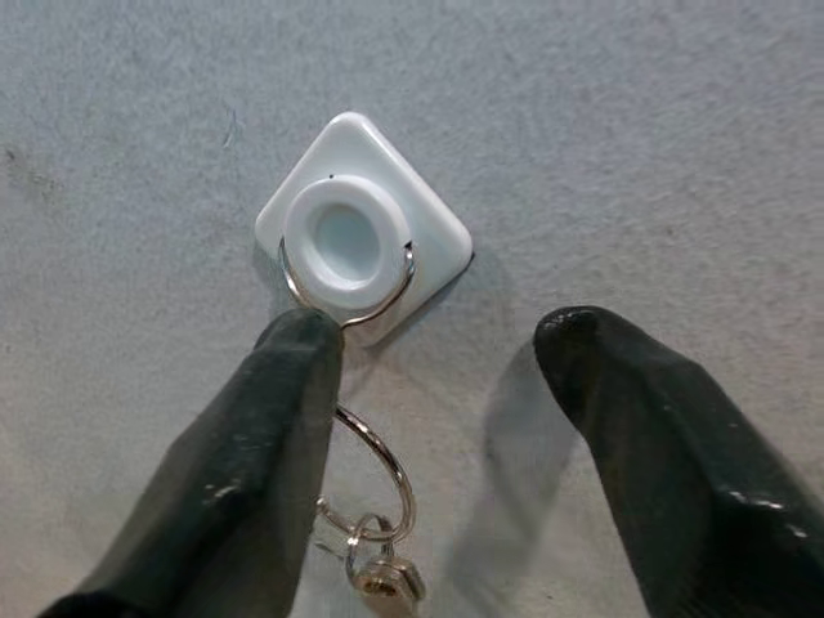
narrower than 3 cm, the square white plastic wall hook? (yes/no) no
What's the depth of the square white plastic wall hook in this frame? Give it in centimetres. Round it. 11 cm from the camera.
